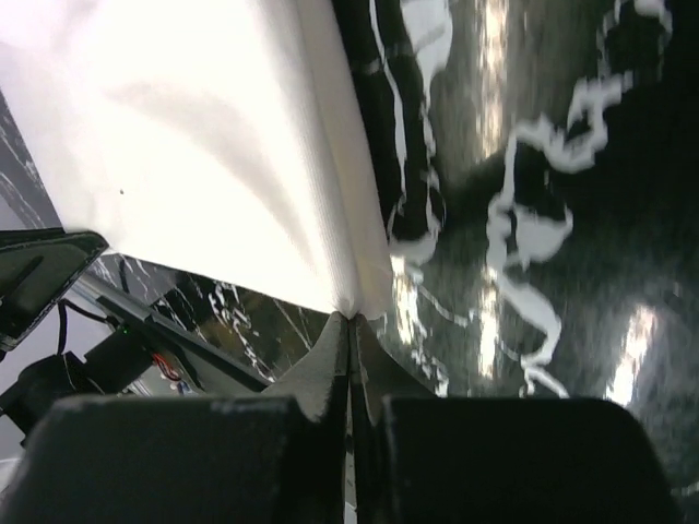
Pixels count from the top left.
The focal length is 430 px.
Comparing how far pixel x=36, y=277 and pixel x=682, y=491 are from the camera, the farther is pixel x=36, y=277.
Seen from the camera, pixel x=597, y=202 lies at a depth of 10.5 centimetres.
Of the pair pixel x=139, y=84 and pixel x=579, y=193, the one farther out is pixel x=139, y=84.
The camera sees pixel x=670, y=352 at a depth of 11.7 centimetres.
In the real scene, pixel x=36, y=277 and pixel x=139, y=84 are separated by 15.9 centimetres, point to point.
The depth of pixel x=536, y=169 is 10.9 centimetres.
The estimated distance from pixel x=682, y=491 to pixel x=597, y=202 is 11.4 centimetres.
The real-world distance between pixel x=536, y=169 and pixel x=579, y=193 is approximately 1.2 centimetres.
